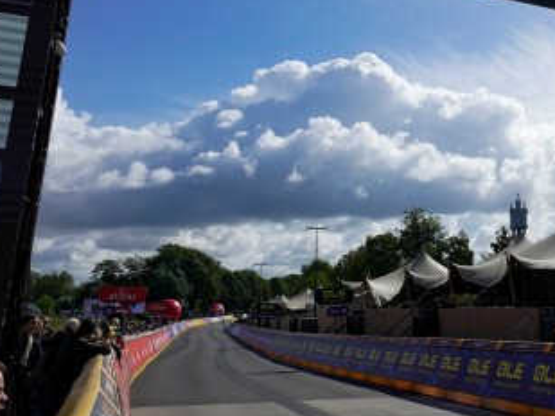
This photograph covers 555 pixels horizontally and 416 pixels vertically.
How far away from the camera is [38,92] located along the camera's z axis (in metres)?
9.62

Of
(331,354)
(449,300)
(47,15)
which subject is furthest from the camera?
(449,300)

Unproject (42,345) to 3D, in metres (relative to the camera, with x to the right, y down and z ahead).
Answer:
(-3.35, 1.97, 12.21)

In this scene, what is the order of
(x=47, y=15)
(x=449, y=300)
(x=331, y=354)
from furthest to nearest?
(x=449, y=300) → (x=331, y=354) → (x=47, y=15)

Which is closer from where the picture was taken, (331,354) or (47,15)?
(47,15)

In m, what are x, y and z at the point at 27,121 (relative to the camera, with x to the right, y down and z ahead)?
(-2.92, -1.12, 9.55)

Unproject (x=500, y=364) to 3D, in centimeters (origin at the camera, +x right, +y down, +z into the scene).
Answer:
(432, 306, 1366)

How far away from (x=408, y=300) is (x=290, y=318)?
2358 cm

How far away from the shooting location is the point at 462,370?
49.9 ft

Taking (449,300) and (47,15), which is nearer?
(47,15)

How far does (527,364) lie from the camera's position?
12738 mm

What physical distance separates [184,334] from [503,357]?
182 ft

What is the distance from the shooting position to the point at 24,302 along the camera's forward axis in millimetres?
9936

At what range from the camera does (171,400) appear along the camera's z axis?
652 inches

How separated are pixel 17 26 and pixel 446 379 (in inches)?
437

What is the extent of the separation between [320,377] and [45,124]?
15.2m

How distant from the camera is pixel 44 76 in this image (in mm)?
9699

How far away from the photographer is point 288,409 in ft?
47.2

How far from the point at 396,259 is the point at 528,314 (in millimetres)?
53215

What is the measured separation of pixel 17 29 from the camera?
9.61m

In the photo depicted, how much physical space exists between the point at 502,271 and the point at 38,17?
2205 centimetres

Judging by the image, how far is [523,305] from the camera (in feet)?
95.0
